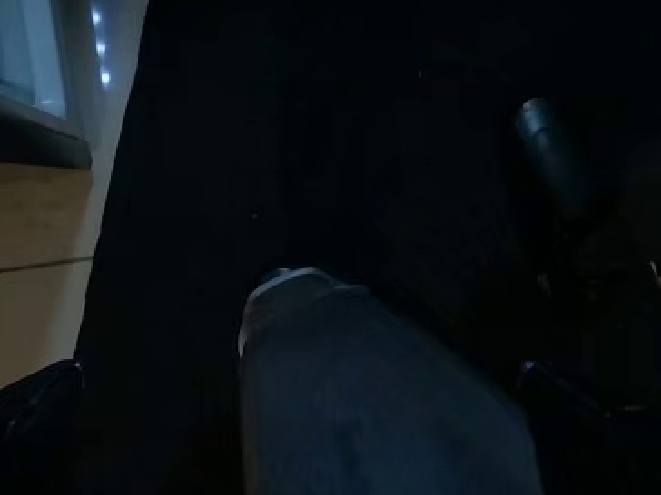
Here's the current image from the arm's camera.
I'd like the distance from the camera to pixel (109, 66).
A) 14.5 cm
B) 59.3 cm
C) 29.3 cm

B

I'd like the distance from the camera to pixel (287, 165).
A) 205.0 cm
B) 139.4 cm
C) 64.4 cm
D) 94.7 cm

C

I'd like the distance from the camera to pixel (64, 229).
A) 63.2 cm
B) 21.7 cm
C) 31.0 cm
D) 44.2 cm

A

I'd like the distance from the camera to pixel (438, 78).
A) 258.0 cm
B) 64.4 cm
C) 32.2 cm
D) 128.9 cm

B

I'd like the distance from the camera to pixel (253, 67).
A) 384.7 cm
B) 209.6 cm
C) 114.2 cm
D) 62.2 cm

D

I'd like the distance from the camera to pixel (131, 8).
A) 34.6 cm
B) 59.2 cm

B

